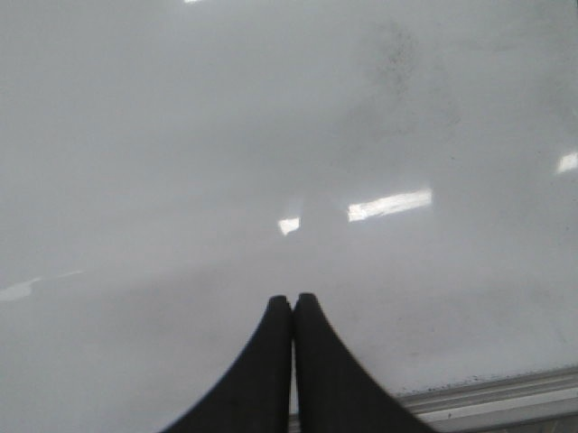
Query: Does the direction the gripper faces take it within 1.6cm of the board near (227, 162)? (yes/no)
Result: No
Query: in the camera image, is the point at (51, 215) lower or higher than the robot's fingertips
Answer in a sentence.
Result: The point at (51, 215) is higher in the camera image.
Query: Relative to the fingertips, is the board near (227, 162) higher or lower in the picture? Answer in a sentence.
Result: In the picture, the board near (227, 162) appears higher than the fingertips.
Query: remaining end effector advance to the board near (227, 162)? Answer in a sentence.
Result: The forward distance from the fingertips along the tool axis to the board near (227, 162) is 9.6cm.
